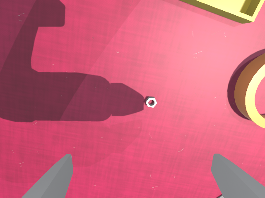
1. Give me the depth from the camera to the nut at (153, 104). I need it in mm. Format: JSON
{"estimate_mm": 230}
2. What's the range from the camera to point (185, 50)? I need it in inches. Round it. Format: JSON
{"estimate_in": 8}
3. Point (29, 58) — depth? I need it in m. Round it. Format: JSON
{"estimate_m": 0.22}
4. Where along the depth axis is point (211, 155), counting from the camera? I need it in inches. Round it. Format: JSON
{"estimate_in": 10}
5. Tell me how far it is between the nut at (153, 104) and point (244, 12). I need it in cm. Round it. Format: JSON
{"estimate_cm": 15}
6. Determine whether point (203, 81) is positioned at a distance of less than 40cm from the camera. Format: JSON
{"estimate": true}
